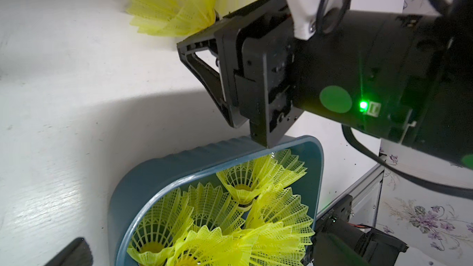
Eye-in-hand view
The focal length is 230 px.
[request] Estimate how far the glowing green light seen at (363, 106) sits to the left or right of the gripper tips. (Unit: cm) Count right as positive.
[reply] +7.1
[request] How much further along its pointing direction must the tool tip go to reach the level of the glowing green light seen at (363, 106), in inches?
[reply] 1.3
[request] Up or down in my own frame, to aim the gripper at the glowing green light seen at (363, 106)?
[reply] up
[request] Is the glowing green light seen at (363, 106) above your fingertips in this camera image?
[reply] yes
